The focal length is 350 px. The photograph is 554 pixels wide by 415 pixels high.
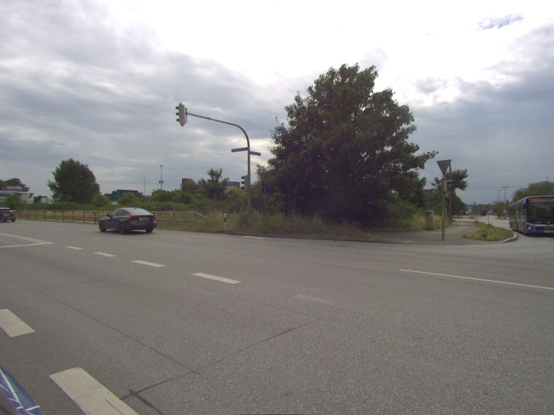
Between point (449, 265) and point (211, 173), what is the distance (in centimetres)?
5302

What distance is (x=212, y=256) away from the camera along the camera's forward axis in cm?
1053

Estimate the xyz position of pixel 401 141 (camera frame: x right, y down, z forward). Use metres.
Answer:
(6.91, -3.57, 19.09)

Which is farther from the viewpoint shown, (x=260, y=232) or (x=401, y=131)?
(x=401, y=131)

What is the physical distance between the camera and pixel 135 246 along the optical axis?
13.7 metres

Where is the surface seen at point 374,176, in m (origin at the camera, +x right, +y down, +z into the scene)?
(6.29, -1.93, 22.10)

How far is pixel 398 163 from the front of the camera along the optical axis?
19.8 meters

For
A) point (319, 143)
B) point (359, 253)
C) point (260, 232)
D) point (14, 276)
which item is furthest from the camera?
point (319, 143)

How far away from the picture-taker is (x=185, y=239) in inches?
647

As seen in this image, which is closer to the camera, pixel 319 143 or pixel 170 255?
pixel 170 255

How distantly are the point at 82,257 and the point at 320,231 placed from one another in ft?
33.6

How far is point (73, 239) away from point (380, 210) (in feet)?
58.1

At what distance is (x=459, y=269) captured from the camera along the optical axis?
27.0 ft

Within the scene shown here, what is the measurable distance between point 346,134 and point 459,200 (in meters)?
42.7

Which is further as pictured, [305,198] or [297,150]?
[305,198]

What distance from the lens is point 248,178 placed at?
19.3 meters

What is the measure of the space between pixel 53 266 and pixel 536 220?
1134 inches

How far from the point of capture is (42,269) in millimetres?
8620

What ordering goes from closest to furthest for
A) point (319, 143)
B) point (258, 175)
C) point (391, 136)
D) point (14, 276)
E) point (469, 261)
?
point (14, 276) < point (469, 261) < point (319, 143) < point (391, 136) < point (258, 175)

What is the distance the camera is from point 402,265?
8647mm

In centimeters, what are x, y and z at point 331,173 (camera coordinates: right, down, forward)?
(339, -205, 2130)

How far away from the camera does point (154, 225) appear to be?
1885 cm

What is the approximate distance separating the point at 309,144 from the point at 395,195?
26.5 feet
